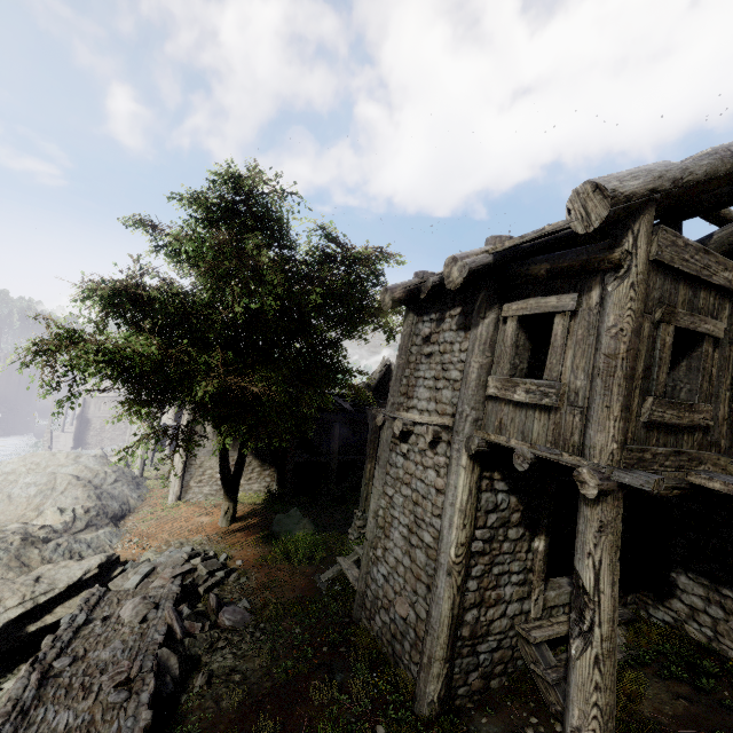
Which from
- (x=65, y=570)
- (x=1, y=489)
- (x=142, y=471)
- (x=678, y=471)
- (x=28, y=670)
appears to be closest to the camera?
(x=678, y=471)

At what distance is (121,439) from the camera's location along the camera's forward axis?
43.9m

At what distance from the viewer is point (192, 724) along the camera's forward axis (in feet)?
19.4

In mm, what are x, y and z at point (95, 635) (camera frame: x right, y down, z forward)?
(-5433, 5387, 7352)

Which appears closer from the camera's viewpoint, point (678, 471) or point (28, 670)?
point (678, 471)

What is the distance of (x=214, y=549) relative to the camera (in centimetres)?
1255

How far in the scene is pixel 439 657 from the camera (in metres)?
5.75

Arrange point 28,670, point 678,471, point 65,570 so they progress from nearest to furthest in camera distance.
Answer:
1. point 678,471
2. point 28,670
3. point 65,570

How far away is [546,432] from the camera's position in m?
4.98

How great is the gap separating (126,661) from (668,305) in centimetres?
999

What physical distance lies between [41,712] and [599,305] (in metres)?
9.83

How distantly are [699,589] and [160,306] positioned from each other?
14.1 metres

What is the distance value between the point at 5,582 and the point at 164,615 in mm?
4579

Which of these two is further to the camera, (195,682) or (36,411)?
(36,411)

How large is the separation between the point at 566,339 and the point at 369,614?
6.94m

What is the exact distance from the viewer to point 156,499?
1906 centimetres

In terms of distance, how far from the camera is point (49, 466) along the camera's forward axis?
18609 millimetres

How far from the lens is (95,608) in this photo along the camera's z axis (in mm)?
8234

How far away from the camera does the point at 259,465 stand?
20266mm

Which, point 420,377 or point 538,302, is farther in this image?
point 420,377

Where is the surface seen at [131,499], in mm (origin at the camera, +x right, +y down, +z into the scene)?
(-11539, 6542, 17969)

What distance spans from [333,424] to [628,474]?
54.8 feet

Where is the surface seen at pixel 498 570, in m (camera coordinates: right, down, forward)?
(2.27, 3.50, 6.28)
